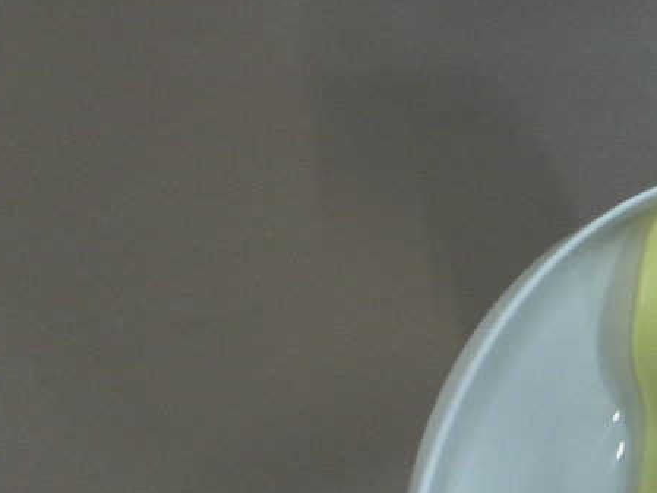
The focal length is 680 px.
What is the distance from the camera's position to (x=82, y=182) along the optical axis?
200 millimetres

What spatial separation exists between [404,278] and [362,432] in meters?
0.057

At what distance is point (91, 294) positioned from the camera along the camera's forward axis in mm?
206

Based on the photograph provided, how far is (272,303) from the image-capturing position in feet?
0.740

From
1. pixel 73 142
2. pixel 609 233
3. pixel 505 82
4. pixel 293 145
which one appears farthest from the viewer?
pixel 505 82

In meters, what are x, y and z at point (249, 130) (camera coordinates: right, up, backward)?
(-0.025, 0.036, -0.213)

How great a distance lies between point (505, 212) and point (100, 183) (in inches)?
5.53

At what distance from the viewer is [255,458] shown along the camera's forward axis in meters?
0.233

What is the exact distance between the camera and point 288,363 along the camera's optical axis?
0.759 ft

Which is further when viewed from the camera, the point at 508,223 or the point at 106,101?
the point at 508,223

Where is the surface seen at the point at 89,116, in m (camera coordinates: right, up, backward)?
(-0.068, 0.037, -0.197)

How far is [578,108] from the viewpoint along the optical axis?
0.827ft

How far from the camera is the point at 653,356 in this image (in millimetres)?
167

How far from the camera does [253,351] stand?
226mm

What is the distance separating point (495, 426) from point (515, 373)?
13 mm

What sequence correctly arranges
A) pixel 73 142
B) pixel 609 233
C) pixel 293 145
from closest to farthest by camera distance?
1. pixel 609 233
2. pixel 73 142
3. pixel 293 145

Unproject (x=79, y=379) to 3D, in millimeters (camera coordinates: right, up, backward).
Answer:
(-75, -40, -209)

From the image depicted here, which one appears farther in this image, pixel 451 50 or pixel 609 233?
pixel 451 50

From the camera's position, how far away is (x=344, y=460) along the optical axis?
0.245 meters

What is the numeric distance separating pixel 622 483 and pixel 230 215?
13.4 centimetres

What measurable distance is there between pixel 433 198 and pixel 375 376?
6.7cm

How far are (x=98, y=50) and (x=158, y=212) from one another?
0.050 metres

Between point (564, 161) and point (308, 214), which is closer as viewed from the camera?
point (308, 214)
